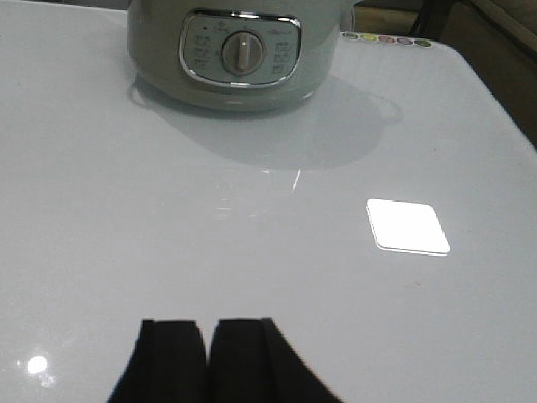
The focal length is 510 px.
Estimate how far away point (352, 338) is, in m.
0.360
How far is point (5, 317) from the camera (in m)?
0.352
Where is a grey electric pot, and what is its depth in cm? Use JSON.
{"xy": [220, 45], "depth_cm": 49.9}
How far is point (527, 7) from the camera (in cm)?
125.6
